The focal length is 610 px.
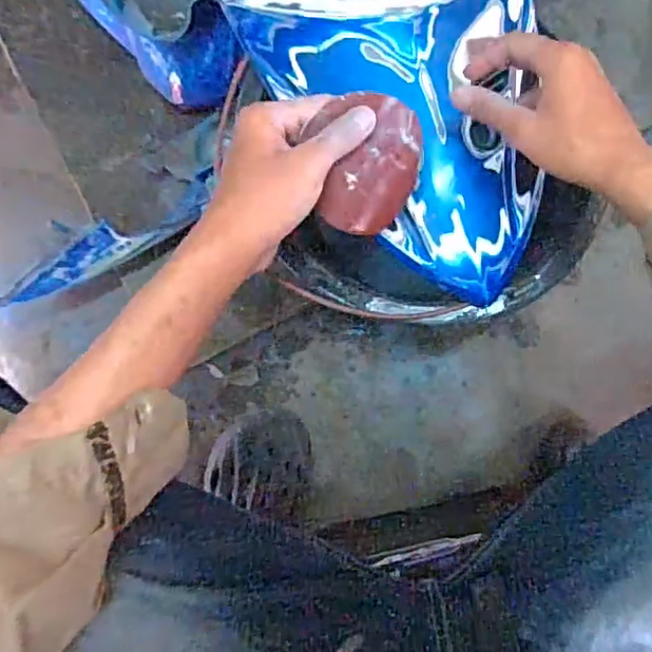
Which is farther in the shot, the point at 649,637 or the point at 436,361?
the point at 436,361

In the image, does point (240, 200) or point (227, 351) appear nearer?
point (240, 200)

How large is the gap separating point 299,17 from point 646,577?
48.8 cm

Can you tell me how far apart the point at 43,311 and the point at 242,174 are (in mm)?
533

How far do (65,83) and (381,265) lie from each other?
55.5 cm

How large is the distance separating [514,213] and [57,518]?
365mm

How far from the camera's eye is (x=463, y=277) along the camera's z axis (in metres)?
0.48

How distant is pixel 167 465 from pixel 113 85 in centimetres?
58.1

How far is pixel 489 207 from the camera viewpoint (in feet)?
1.57

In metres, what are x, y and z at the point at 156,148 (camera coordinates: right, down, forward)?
(-0.198, -0.219, 0.784)

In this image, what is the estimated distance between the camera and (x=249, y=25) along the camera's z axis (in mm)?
514

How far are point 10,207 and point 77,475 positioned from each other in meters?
0.67

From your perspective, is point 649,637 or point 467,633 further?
point 467,633

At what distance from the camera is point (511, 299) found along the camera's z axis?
1.601 ft

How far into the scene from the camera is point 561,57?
1.192 ft

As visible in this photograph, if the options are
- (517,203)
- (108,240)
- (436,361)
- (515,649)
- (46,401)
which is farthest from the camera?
(436,361)

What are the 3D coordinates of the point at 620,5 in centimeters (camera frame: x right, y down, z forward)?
(40.5, -44.3, 75.6)

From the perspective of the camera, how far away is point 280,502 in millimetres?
719

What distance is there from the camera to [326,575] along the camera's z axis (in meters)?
0.45

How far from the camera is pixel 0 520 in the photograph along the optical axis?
321 millimetres

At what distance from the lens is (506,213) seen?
0.48m

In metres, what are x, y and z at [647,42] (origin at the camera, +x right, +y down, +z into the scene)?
(0.442, -0.393, 0.754)

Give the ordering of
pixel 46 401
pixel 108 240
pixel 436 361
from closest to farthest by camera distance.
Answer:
pixel 46 401
pixel 108 240
pixel 436 361
